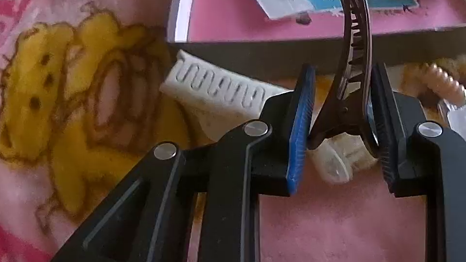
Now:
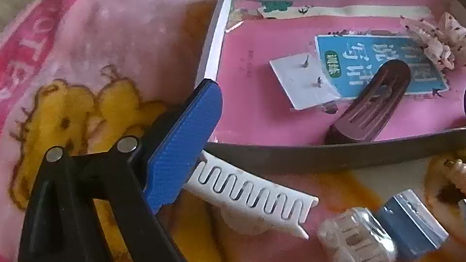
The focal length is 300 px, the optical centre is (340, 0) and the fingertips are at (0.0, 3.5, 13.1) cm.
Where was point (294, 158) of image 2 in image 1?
[270, 55]
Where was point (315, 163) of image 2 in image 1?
[291, 62]
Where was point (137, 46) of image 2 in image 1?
out of view
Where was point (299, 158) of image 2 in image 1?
[275, 54]
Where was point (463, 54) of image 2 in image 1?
out of view
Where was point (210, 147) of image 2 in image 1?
[187, 46]
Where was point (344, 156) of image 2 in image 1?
[320, 53]
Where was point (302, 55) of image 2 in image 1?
out of view
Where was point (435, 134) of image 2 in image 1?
[407, 32]
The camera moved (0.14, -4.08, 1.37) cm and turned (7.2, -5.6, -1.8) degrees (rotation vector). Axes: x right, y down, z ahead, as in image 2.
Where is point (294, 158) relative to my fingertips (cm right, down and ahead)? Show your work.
Same point in image 1: (270, 55)
Lens distortion: too large to triangulate
Depth ≈ 16.3 cm
Right of the camera ≈ -2.8 cm
Down from the camera ≈ 9.6 cm
From the fingertips = (right, down, depth) − fingertips = (-2.8, 9.6, 16.3) − (0.0, 3.5, 13.1) = (-2.8, 6.1, 3.2) cm
Between the fingers? no
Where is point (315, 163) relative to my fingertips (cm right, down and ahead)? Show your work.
Same point in image 1: (291, 62)
Lens distortion: too large to triangulate
Depth ≈ 17.0 cm
Right of the camera ≈ -1.6 cm
Down from the camera ≈ 10.3 cm
From the fingertips = (right, down, depth) − fingertips = (-1.6, 10.3, 17.0) − (0.0, 3.5, 13.1) = (-1.6, 6.8, 3.9) cm
Between the fingers? no
